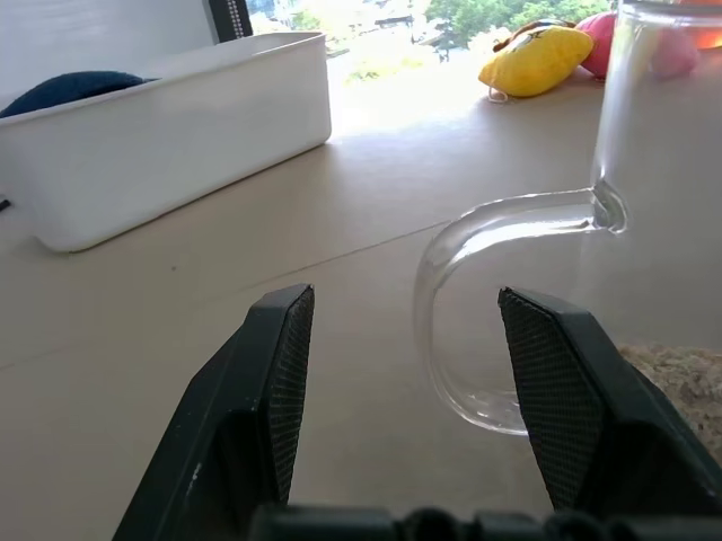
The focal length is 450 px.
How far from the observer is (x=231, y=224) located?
0.323 metres

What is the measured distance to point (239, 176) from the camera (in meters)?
0.381

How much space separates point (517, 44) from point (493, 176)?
232mm

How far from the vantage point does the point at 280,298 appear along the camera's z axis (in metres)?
0.086

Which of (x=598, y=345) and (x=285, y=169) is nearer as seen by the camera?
(x=598, y=345)

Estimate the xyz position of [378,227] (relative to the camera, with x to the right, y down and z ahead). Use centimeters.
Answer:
(1.1, -3.2, 29.3)

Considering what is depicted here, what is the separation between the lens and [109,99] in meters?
0.277

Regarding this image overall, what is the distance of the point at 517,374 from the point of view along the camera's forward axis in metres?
0.094

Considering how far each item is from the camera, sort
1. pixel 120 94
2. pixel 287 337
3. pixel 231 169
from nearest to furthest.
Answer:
pixel 287 337, pixel 120 94, pixel 231 169

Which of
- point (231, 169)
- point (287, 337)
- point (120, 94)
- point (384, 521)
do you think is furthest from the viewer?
point (231, 169)

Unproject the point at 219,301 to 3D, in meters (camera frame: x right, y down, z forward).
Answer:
(-0.078, 0.014, 0.244)

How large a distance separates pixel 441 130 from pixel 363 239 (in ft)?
0.686

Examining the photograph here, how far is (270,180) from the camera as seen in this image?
0.386 m

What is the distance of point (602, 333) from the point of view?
73mm

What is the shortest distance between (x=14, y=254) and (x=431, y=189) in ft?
1.030

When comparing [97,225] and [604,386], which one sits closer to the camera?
[604,386]

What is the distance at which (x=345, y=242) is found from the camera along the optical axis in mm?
282

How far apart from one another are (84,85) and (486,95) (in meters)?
0.406

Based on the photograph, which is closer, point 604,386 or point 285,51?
point 604,386

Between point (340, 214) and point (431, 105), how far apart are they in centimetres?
26.0

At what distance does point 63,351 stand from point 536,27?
533 millimetres

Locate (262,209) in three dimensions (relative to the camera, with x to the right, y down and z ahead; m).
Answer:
(-0.076, -0.051, 0.340)

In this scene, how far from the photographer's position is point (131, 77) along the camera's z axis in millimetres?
321
